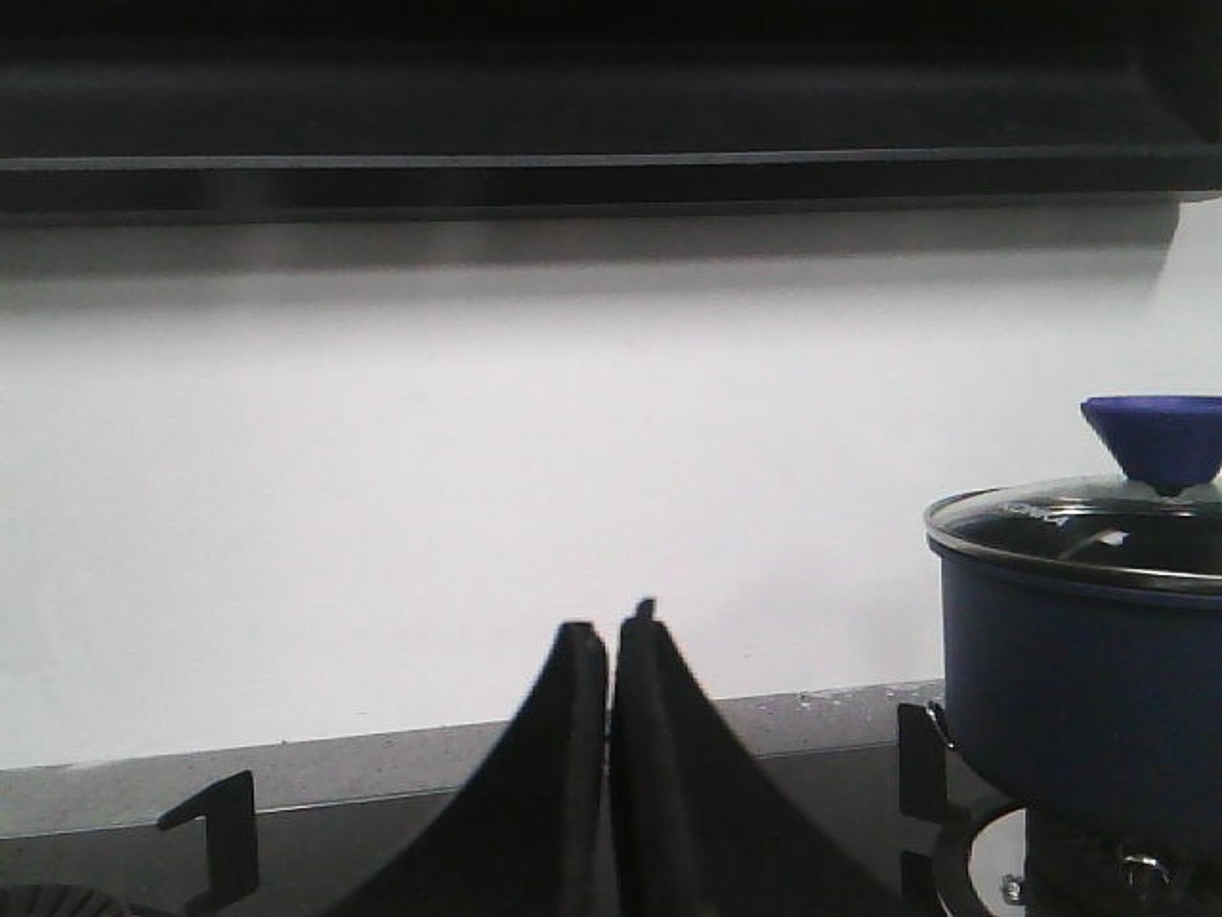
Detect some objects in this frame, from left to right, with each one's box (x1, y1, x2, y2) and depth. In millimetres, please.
black range hood: [0, 0, 1222, 222], 483 mm
dark blue cooking pot: [926, 397, 1222, 858], 287 mm

